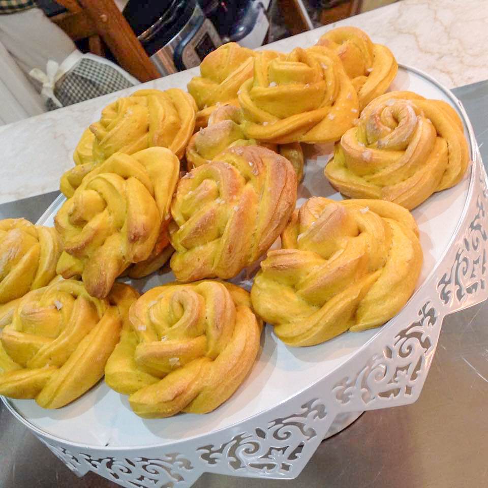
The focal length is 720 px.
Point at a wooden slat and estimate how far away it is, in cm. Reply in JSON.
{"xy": [75, 24], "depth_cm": 125.2}
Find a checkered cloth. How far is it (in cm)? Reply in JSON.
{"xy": [87, 82], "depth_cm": 125.2}
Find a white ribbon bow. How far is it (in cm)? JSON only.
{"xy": [49, 80], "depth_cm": 126.6}
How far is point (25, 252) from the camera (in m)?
0.776
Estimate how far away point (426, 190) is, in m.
0.714
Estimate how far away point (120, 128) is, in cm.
77.6
